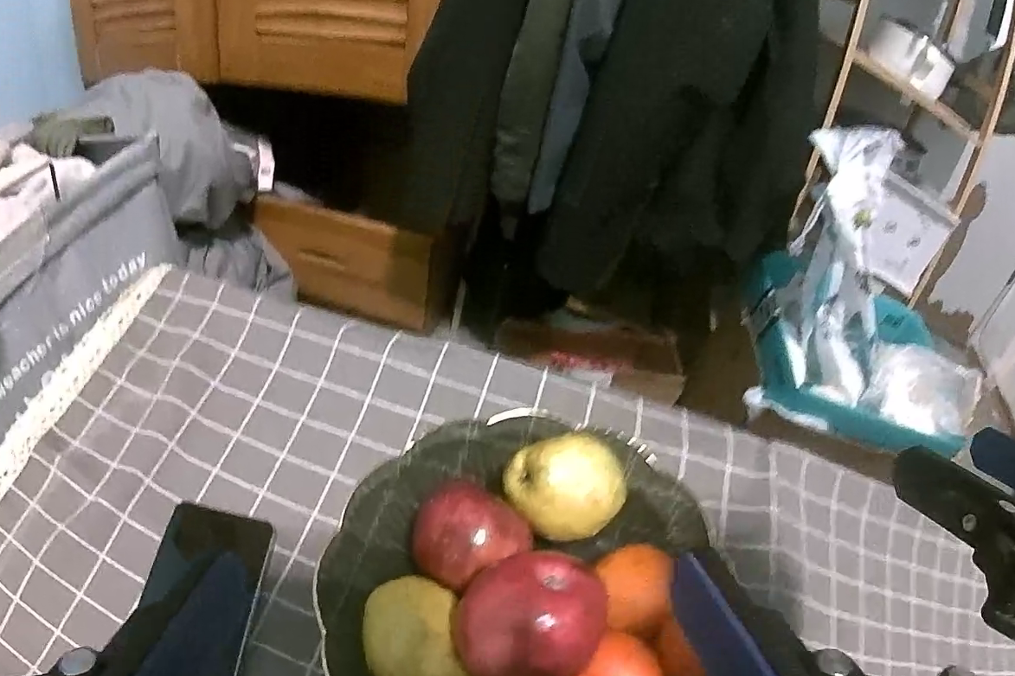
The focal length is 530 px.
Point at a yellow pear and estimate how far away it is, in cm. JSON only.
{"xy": [565, 484], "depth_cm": 29.1}
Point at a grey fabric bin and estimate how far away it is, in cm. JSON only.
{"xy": [52, 315], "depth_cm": 34.8}
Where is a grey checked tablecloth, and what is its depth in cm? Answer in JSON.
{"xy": [216, 403], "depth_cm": 37.8}
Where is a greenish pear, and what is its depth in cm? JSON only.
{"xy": [415, 644], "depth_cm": 24.2}
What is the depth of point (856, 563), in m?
0.340
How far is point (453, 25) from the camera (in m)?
0.467
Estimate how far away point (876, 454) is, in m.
0.514
